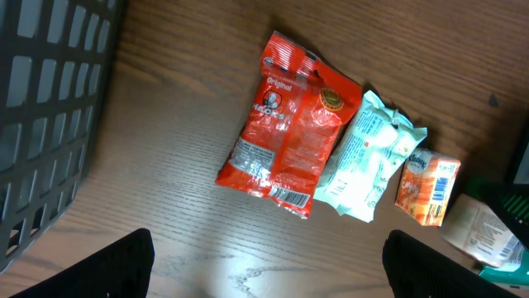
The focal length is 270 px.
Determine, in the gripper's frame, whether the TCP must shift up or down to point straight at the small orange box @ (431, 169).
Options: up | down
down
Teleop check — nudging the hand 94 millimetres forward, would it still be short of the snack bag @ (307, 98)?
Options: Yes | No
Yes
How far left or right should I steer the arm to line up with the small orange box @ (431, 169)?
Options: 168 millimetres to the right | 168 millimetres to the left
168 millimetres to the right
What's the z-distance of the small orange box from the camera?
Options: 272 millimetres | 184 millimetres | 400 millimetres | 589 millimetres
272 millimetres
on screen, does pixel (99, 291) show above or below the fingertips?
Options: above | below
below
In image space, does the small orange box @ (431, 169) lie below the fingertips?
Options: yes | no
no
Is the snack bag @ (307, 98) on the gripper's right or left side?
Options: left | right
right
